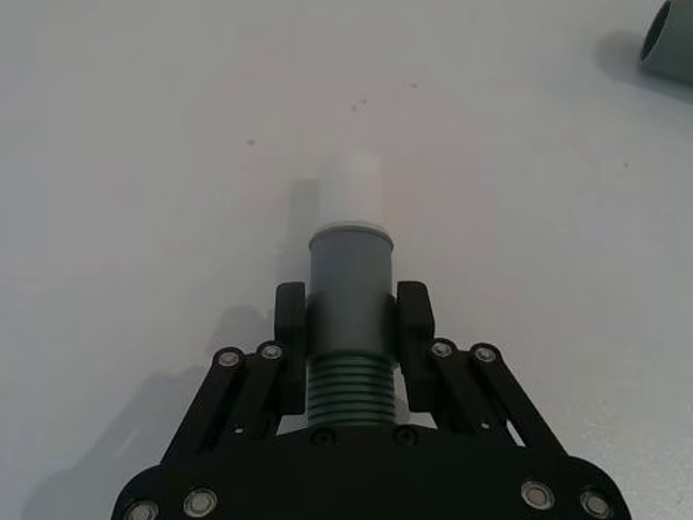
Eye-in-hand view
farther target (pixel [664, 301], pixel [188, 359]): pixel [664, 301]
distance between pixel [222, 70] and pixel [427, 323]: 129 millimetres
closer: pixel [301, 134] or pixel [427, 323]: pixel [427, 323]
